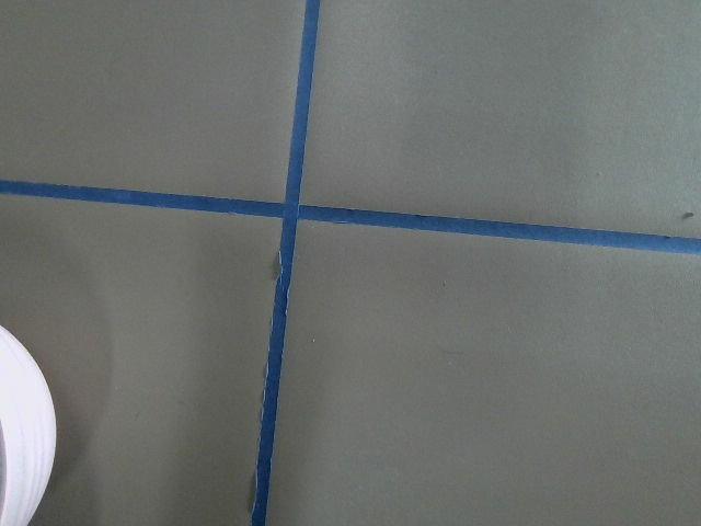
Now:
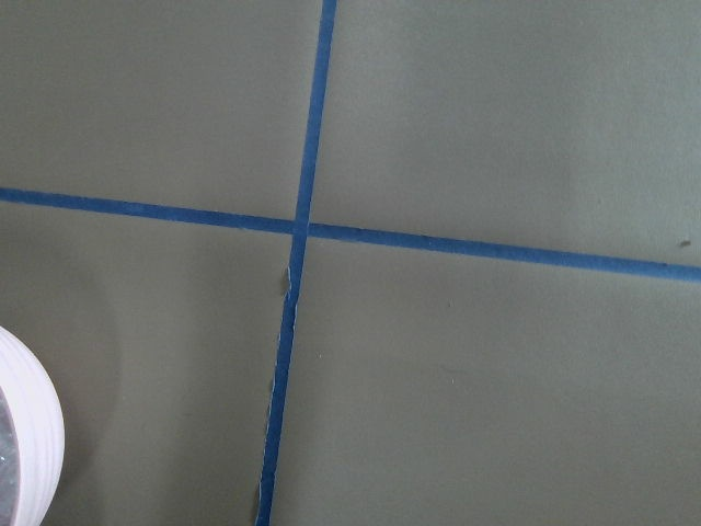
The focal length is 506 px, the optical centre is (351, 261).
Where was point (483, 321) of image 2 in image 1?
[480, 301]
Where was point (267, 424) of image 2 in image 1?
[262, 411]
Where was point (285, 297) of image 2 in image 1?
[276, 281]
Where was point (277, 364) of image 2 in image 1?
[271, 350]
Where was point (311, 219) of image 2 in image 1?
[301, 201]
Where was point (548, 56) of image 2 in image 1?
[541, 26]
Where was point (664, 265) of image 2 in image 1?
[666, 239]
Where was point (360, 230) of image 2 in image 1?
[352, 211]
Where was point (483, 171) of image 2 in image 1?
[477, 147]
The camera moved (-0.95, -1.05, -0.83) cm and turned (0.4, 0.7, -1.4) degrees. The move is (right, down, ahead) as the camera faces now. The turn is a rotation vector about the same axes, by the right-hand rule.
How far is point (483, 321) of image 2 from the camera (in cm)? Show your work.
In image 1: (480, 301)
Lens distortion: small
Corrected for the turn = (480, 301) rotated by (-0.4, -0.7, 1.4) degrees = (472, 307)
Parallax in y = 307 - 321 = -14 px
Pixels from centre = 307 - 261 = 46 px
Depth = (focal length * move down - pixels from centre * move ahead) / parallax = (506 * (-1.05) - 46 * (-0.83)) / (-14) = (-531.3 - (-38.18)) / (-14) = -493.12 / (-14) = 35.2 cm
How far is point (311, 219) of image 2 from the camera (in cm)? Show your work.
In image 1: (301, 201)
Lens distortion: small
Corrected for the turn = (301, 201) rotated by (-0.4, -0.7, 1.4) degrees = (296, 203)
Parallax in y = 203 - 219 = -16 px
Pixels from centre = 203 - 261 = -58 px
Depth = (focal length * move down - pixels from centre * move ahead) / parallax = (506 * (-1.05) - (-58) * (-0.83)) / (-16) = (-531.3 - 48.14) / (-16) = -579.44 / (-16) = 36.2 cm
